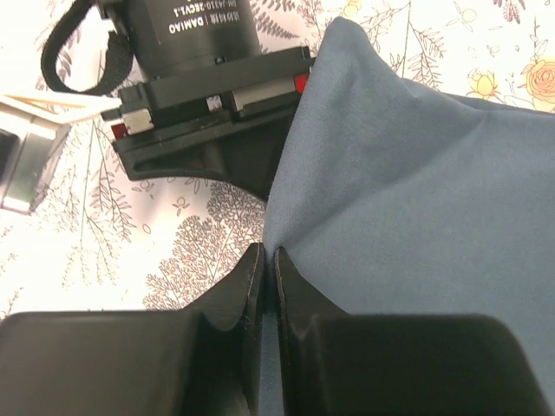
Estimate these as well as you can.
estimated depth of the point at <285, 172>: 154 millimetres.
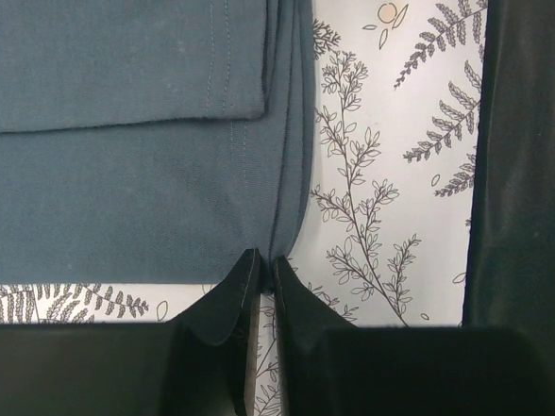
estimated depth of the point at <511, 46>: 147 millimetres.
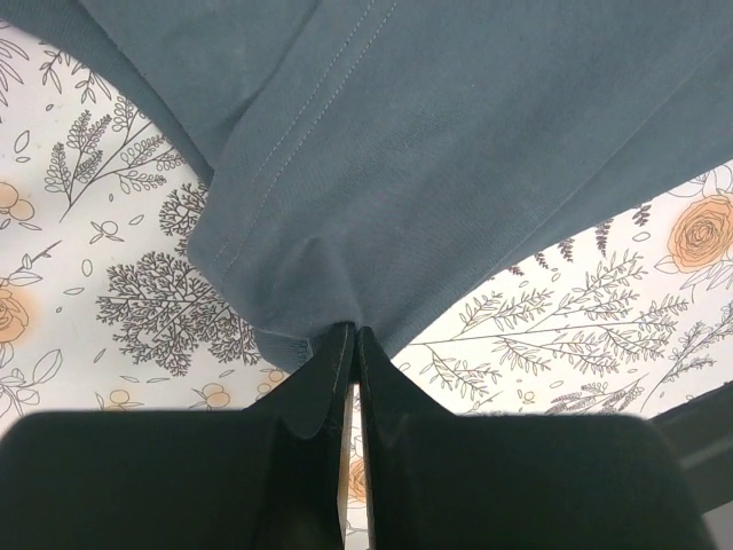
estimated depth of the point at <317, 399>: 85 millimetres.
